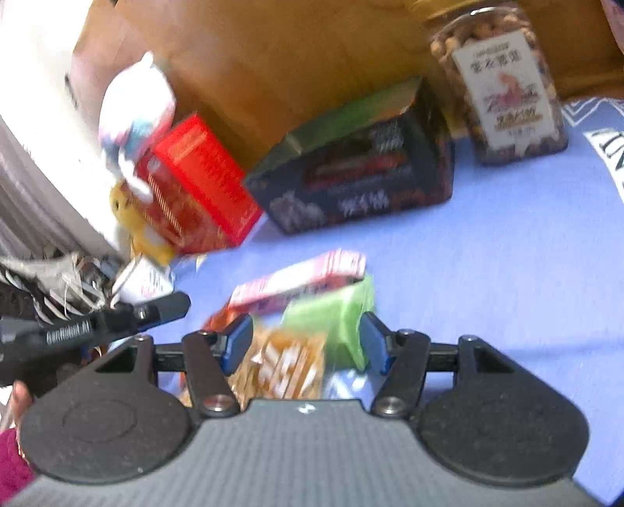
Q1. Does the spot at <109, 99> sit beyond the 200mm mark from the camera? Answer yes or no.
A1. Yes.

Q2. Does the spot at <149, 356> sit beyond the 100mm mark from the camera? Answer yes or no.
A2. No.

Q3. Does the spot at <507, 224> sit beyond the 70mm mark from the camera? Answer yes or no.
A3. Yes.

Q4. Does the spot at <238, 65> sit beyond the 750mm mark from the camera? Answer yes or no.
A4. No.

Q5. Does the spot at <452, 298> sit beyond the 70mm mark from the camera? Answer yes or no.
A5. Yes.

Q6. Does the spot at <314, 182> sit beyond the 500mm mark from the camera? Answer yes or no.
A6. No.

